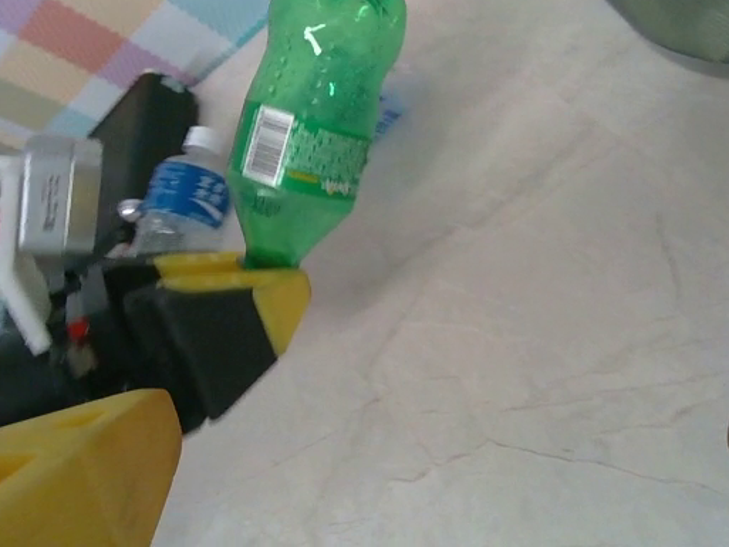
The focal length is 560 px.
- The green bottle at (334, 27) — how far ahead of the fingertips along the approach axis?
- approximately 0.180 metres
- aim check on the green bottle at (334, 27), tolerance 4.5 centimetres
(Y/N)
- N
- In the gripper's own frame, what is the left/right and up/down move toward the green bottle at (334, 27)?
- left: 0.049 metres and up: 0.036 metres
